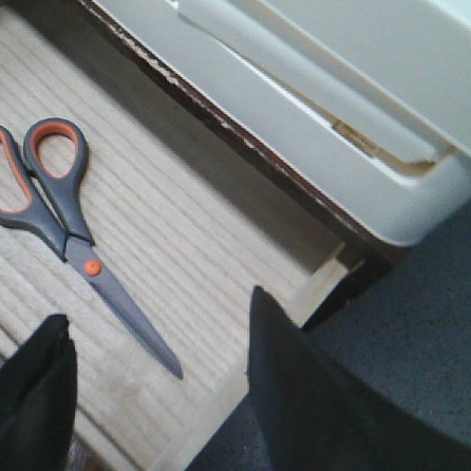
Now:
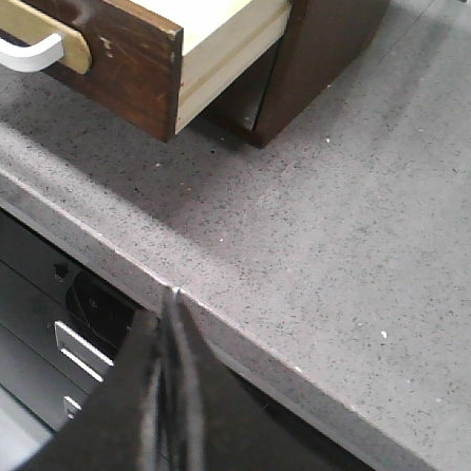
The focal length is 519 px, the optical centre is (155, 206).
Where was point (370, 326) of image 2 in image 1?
out of view
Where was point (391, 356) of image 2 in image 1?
out of view
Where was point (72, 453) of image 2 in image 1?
on the gripper
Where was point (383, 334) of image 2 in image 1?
out of view
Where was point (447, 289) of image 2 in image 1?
out of view
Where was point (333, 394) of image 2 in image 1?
out of view
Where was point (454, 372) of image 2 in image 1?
out of view
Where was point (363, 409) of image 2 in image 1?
out of view
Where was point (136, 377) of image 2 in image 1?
on the gripper
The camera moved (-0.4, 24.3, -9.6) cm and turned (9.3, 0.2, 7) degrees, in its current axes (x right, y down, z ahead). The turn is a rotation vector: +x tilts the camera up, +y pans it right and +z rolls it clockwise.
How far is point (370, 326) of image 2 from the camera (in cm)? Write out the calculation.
Match in image 1: out of view, so can't triangulate
Depth by eye ≈ 36.9 cm
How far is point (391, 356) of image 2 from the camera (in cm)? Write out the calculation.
Match in image 1: out of view, so can't triangulate
Depth by eye ≈ 35.6 cm
